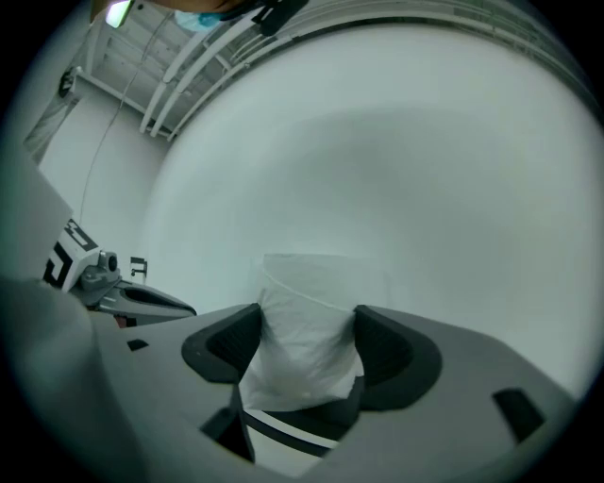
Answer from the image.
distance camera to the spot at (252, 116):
33.3 cm
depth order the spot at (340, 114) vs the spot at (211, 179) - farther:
The spot at (211, 179)
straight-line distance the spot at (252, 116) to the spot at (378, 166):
40.5 cm
